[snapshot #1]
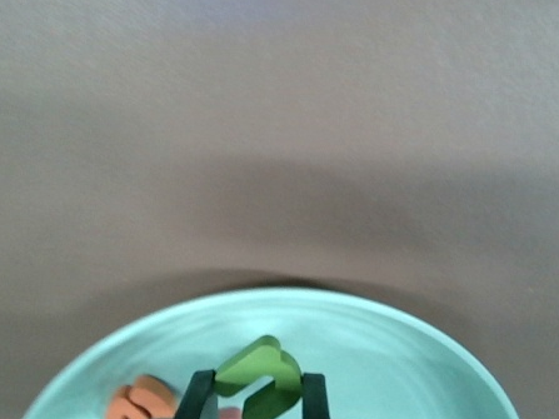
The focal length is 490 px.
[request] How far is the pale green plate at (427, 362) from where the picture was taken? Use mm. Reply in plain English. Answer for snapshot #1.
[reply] Judging by eye, the pale green plate at (427, 362) is 174 mm from the camera.
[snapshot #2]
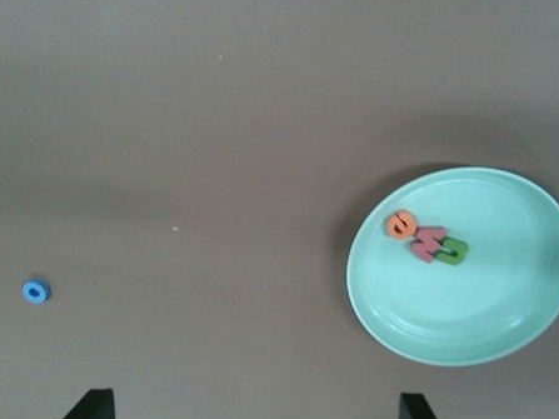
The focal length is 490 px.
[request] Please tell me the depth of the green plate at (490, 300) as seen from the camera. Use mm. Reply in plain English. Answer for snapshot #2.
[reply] The green plate at (490, 300) sits 449 mm from the camera.
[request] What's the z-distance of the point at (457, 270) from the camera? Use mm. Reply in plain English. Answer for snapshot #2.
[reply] The distance from the camera to the point at (457, 270) is 442 mm.
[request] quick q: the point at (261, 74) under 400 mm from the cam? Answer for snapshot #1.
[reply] yes
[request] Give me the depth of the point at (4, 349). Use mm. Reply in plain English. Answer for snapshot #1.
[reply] The distance between the camera and the point at (4, 349) comes out to 180 mm.
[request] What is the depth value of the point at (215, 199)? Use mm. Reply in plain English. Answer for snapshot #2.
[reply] Measured from the camera, the point at (215, 199) is 448 mm away.
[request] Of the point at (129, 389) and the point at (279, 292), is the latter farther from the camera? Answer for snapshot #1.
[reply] no
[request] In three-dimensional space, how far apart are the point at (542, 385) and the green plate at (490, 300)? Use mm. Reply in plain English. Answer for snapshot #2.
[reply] A straight line from the point at (542, 385) to the green plate at (490, 300) would be 124 mm long.
